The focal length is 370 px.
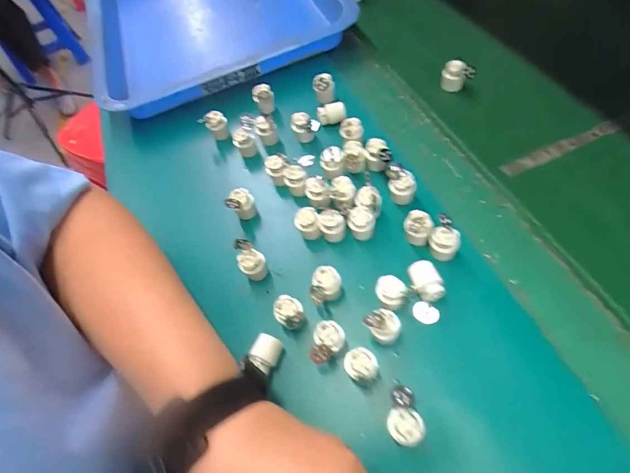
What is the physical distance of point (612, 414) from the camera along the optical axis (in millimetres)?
240

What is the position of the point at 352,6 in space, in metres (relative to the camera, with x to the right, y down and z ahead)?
(0.062, -0.381, 0.614)

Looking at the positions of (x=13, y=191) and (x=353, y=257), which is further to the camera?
(x=353, y=257)

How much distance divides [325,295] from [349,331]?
0.056 metres

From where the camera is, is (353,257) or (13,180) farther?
(353,257)

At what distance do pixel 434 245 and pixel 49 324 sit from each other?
27.4 centimetres

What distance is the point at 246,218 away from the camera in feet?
1.184

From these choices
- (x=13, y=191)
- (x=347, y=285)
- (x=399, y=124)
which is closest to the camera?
(x=13, y=191)

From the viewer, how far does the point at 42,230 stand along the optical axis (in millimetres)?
248

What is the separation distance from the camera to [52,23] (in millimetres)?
1951

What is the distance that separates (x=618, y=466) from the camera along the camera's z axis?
23.3cm

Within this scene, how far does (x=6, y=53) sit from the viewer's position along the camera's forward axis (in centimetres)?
182.6

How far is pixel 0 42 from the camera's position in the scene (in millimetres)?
1806

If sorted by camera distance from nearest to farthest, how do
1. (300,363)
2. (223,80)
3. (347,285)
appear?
(300,363) < (347,285) < (223,80)

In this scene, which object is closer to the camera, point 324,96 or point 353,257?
point 353,257

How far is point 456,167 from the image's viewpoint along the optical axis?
1.162ft

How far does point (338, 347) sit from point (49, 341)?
0.186 metres

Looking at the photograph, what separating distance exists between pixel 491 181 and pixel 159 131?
39.2 centimetres

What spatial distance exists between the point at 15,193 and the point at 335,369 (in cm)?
25.6

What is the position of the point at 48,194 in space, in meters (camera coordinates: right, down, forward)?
(-0.186, -0.029, 0.258)

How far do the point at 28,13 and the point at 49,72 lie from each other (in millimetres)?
258

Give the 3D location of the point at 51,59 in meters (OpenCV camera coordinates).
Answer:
(-1.321, -0.883, 1.855)

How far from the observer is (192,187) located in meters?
0.475
